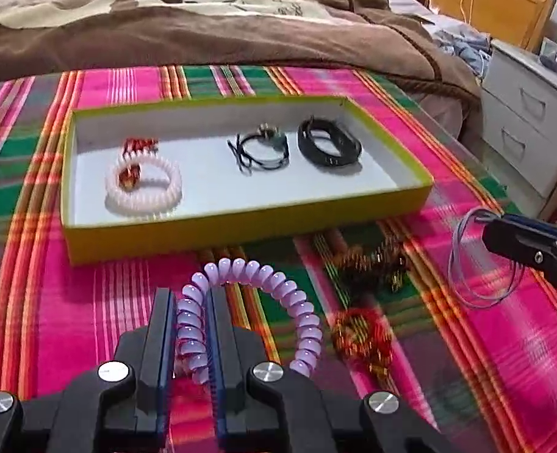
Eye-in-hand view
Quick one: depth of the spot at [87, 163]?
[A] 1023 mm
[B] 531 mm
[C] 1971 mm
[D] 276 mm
[D] 276 mm

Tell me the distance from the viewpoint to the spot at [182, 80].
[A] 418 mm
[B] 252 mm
[A] 418 mm

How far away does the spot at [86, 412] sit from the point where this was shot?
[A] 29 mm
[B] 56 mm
[B] 56 mm

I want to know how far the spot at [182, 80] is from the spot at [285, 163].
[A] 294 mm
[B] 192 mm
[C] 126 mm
[B] 192 mm

